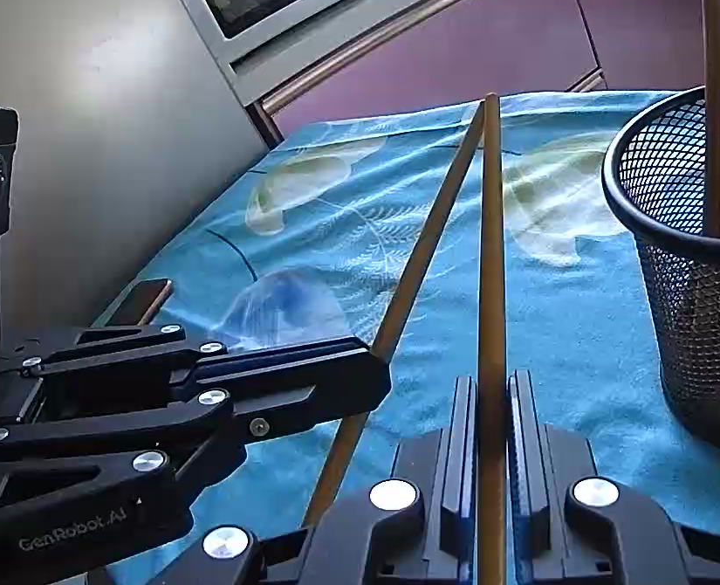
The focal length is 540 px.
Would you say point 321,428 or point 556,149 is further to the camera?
point 556,149

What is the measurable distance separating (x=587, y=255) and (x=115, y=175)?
0.54 metres

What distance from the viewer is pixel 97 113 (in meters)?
0.55

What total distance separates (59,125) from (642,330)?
0.61 m

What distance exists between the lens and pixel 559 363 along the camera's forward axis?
0.711 ft

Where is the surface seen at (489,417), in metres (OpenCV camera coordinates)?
(0.027, 0.028, 0.113)

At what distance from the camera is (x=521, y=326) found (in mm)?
245

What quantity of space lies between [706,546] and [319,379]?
10.3 centimetres

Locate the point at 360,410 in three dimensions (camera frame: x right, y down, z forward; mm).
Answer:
(0, 33, 149)

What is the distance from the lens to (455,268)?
0.30 meters

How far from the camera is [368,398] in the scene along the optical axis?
0.488ft

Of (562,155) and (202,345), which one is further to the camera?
(562,155)

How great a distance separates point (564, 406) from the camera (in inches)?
7.89

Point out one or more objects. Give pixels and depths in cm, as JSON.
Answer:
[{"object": "phone", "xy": [140, 300], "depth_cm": 49.6}]

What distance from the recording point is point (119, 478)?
0.325 ft

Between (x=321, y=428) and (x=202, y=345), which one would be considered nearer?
(x=202, y=345)

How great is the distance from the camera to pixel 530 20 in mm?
934

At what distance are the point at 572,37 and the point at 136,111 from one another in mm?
904
